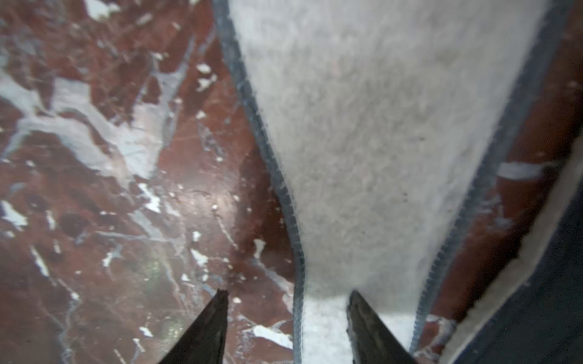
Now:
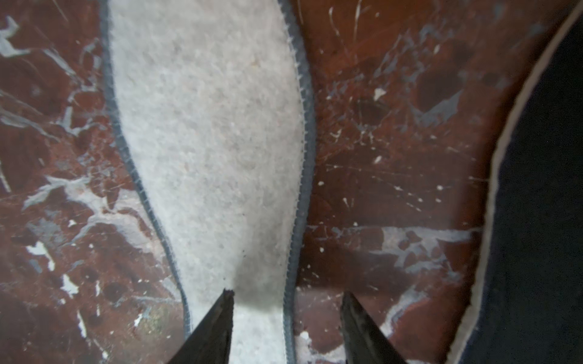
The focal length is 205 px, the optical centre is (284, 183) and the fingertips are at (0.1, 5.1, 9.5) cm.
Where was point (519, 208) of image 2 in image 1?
out of view
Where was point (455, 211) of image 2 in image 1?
[531, 136]
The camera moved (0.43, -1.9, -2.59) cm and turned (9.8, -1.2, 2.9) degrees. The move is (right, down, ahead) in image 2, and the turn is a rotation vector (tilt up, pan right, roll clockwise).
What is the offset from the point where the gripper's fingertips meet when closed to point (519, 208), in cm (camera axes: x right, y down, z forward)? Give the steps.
In image 1: out of view, so can't triangulate
Depth by eye ≈ 8.3 cm
Right of the camera = (x − centre x) × depth / focal length = (519 − 284) × 8.3 / 205 = 9.5 cm
Down from the camera = (y − centre y) × depth / focal length = (208 − 183) × 8.3 / 205 = 1.0 cm
Offset = (right, down, depth) − fingertips = (9.5, 1.0, 8.3) − (0.1, 5.1, 9.5) = (9.4, -4.1, -1.2) cm
Would closing now pinch that exact spot? no
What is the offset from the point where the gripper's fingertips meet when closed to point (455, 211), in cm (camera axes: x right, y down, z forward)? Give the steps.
In image 1: (531, 136)
Lens distortion: small
Corrected for the turn = (531, 136) rotated by (-9.8, 1.2, -2.9) degrees = (532, 159)
Shift in x = 532 − 455 = 77 px
Pixels from centre = 532 − 284 = 248 px
Depth = (focal length × move right − pixels from centre × move ahead) / shift = (205 × 0.43 − 248 × (-2.59)) / 77 = (88.15 − (-642.32)) / 77 = 730.47 / 77 = 9.5 cm
Right of the camera = (x − centre x) × depth / focal length = (455 − 284) × 9.5 / 205 = 7.9 cm
Down from the camera = (y − centre y) × depth / focal length = (211 − 183) × 9.5 / 205 = 1.3 cm
Offset = (right, down, depth) − fingertips = (7.9, 1.3, 9.5) − (0.1, 5.1, 9.5) = (7.8, -3.8, 0.0) cm
Would closing now pinch that exact spot? no
